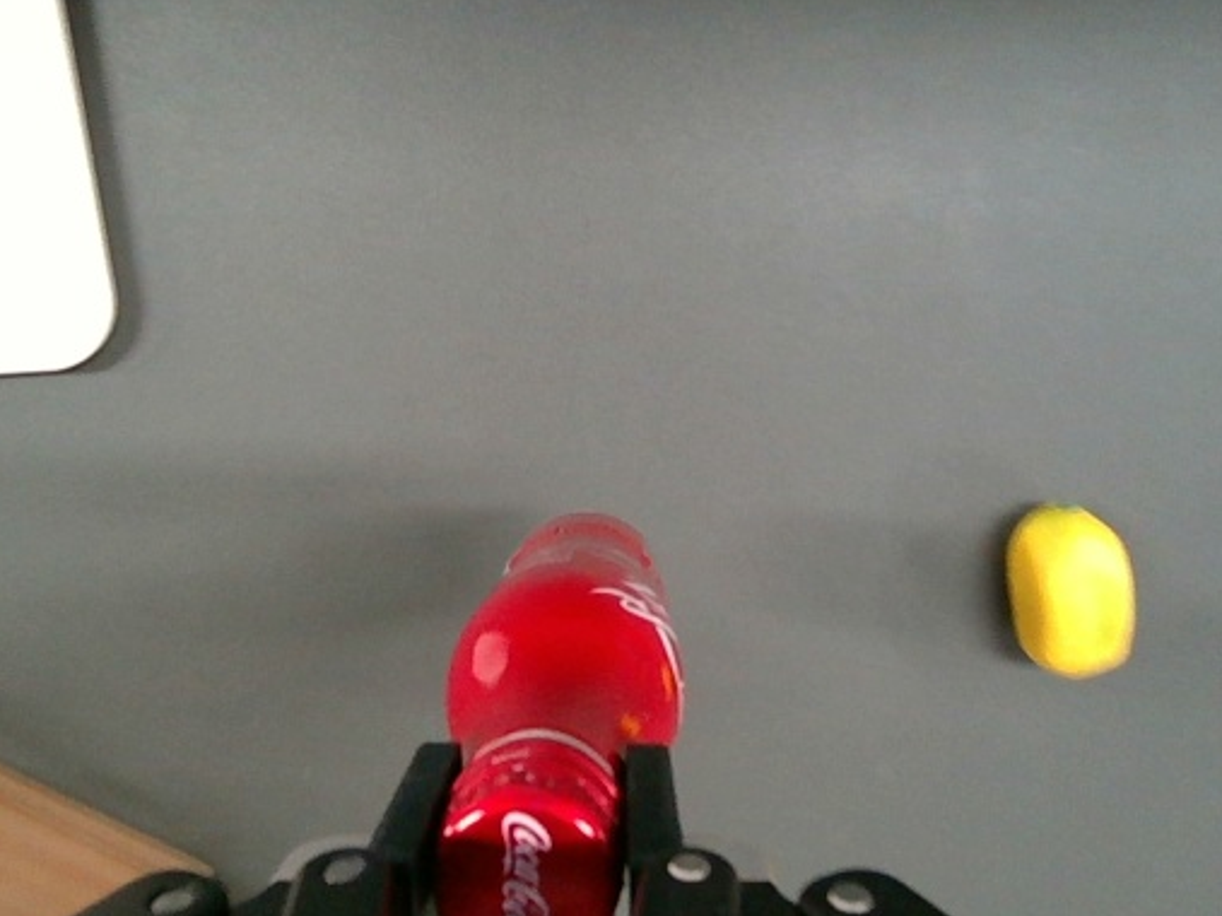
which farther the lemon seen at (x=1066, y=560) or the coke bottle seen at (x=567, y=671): The lemon
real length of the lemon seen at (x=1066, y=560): 8 centimeters
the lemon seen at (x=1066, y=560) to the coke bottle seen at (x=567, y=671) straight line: 33 centimeters
